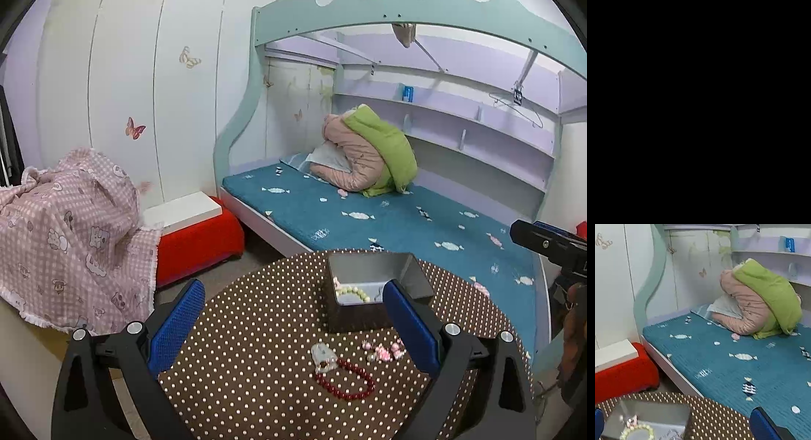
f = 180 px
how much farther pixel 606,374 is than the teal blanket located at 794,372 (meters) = 0.22
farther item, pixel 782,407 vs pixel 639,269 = pixel 639,269
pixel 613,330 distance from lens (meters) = 1.42
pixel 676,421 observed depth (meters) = 0.32
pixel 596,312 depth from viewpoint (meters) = 1.29
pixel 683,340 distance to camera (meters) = 1.31
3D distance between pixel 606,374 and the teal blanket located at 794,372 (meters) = 1.21
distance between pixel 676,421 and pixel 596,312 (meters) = 1.31
